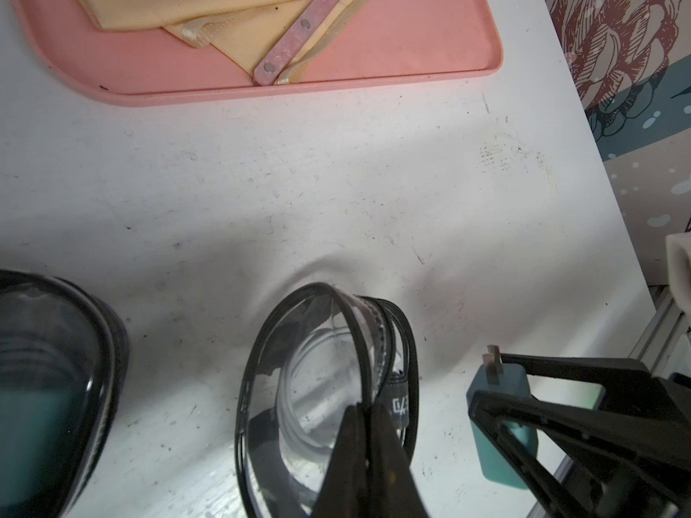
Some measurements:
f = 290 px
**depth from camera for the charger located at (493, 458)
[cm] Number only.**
14.8

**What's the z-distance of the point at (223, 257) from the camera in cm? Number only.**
17.5

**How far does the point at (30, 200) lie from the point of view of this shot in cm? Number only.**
14.5

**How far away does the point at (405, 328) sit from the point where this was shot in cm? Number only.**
16.3

